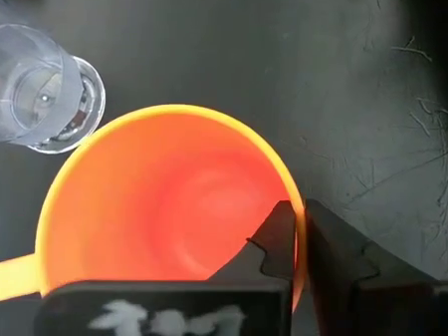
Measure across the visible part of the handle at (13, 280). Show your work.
Physical size ≈ 1.2 cm
Opposite edges: (8, 260), (17, 296)
Size in the image = √((17 − 8)² + (296 − 260)²) = 37 px
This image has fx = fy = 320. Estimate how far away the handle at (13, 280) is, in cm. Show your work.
Depth = focal length × physical size ÷ size in the image = 320 × 1.2 ÷ 37 = 10.4 cm
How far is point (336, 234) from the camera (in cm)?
7.7
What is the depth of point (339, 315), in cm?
6.7
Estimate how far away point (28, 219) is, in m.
0.20
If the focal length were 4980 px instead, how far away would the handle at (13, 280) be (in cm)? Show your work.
Depth = focal length × physical size ÷ size in the image = 4980 × 1.2 ÷ 37 = 161.5 cm
